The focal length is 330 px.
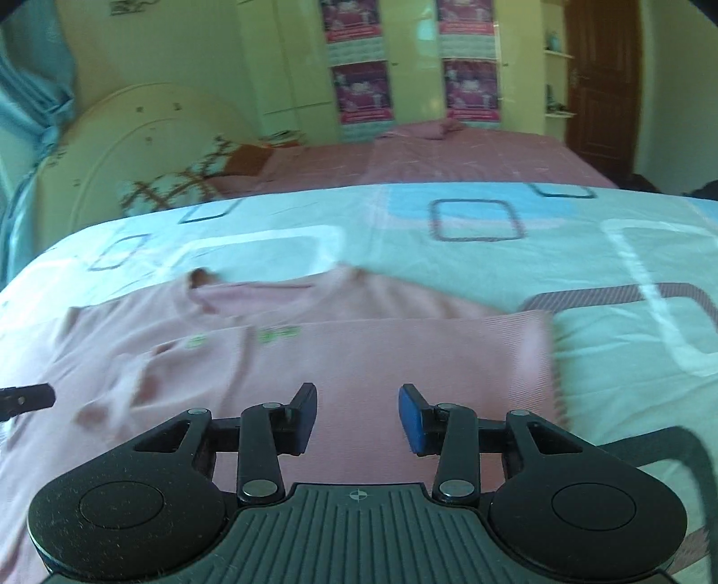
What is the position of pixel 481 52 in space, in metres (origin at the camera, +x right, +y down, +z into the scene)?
(0.808, -1.694, 1.610)

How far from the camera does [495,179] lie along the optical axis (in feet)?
3.316

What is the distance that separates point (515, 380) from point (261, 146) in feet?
6.326

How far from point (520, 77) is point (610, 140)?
4.062ft

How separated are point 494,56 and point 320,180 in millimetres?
1563

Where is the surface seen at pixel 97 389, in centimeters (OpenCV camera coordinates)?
(-24.7, 7.4, 24.0)

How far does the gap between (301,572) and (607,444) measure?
0.697 feet

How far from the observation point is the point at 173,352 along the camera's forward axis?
0.253 metres

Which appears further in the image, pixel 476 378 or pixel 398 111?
pixel 398 111

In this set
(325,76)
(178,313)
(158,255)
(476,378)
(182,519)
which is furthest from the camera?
(325,76)

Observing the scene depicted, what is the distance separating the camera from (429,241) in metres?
0.344

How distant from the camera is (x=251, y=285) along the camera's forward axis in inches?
12.22

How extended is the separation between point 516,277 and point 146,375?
33.8cm

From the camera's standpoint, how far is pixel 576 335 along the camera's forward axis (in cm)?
22.6

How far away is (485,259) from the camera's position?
0.309 meters

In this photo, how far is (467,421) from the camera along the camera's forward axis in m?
0.084

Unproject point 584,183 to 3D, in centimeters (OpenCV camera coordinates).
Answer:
(77.1, -43.4, 89.0)

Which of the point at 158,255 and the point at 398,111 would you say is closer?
the point at 158,255

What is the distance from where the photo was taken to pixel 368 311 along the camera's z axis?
0.268 meters

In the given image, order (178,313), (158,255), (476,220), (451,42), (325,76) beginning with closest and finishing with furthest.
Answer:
1. (178,313)
2. (476,220)
3. (158,255)
4. (451,42)
5. (325,76)

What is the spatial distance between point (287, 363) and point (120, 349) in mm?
194

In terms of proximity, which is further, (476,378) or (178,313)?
(178,313)

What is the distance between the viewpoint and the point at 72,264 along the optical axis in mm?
483
